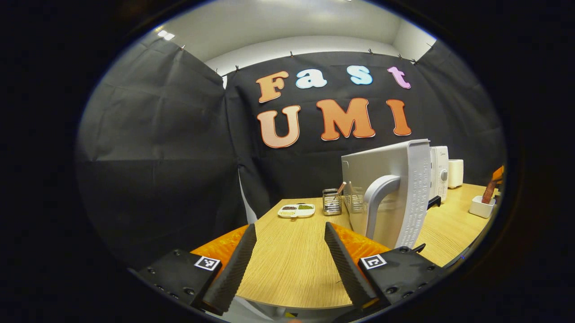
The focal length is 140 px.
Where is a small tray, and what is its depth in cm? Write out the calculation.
Location: (298, 212)
Edge pixels: (278, 211), (315, 210)
Apparent size = √((315 - 278)² + (211 - 210)²) = 37 px
Physical size ≈ 16.4 cm
Distance = focal length × physical size / apparent size = 140 × 16.4 / 37 = 62.1 cm
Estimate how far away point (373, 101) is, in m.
0.769
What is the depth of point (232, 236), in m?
0.111
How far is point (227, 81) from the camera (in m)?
1.051
